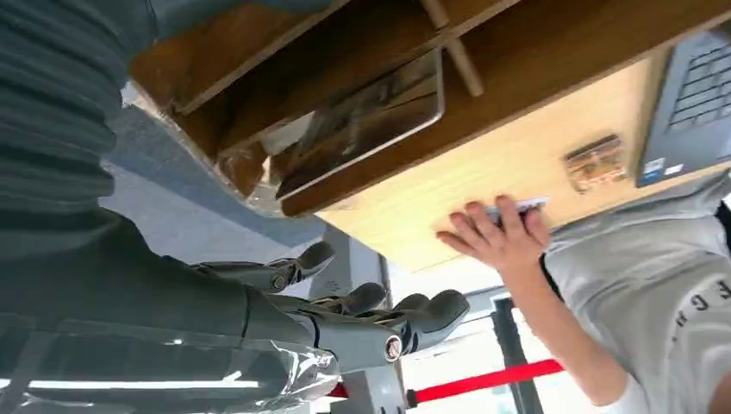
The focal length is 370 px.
depth to the card near (593, 162): 39.4 centimeters
the organiser near (259, 52) range from camera: 12.9 centimeters
range to point (399, 81): 11.8 centimeters
point (700, 58) distance from lens: 28.0 centimeters
point (565, 49) depth estimate: 12.5 centimeters
foreground pick, point (484, 184) vs point (290, 109): Point (290, 109)
lens-to-point (575, 280) distance: 86.8 centimeters
